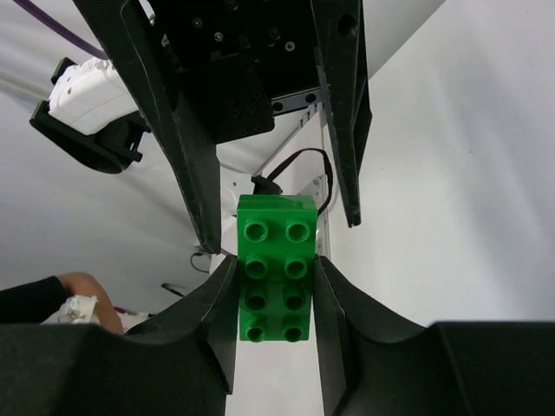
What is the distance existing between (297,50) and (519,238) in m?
0.306

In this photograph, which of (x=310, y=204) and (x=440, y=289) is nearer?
(x=310, y=204)

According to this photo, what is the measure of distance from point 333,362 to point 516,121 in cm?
41.1

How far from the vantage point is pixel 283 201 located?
0.462 ft

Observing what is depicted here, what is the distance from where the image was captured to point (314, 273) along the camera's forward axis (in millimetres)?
138

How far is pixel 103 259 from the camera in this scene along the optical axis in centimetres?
166.6

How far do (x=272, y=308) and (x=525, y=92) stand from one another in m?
0.412

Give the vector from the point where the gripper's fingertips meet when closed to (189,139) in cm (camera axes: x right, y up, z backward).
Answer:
(-4.1, 5.5, -0.8)

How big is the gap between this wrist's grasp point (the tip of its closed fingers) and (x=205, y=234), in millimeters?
35

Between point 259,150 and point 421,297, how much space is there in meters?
0.707

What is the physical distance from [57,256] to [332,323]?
6.262ft

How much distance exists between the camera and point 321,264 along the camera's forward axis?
12.8 centimetres

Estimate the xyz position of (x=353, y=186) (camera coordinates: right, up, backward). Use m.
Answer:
(0.030, 0.011, -0.147)

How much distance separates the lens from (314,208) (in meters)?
0.133

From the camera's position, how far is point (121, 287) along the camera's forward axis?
1.930 meters

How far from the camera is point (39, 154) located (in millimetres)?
1080

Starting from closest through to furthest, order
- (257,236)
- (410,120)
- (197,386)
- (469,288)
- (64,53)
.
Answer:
(197,386) → (257,236) → (469,288) → (410,120) → (64,53)

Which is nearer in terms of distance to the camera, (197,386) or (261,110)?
(197,386)

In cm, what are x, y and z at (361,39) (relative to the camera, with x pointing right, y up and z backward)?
(3.3, 7.3, -14.3)

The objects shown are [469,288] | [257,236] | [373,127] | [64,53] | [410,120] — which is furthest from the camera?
[64,53]

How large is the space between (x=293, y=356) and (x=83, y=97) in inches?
19.63

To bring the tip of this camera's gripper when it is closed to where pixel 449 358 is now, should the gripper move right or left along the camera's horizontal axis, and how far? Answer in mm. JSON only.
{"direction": "right", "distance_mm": 21}

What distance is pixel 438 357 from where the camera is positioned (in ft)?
0.131

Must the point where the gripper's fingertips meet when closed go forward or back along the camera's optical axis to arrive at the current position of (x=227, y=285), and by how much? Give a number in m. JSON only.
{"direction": "back", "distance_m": 0.042}

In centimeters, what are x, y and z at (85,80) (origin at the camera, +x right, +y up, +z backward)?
(-20.8, 13.9, -35.4)

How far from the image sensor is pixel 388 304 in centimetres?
46.0
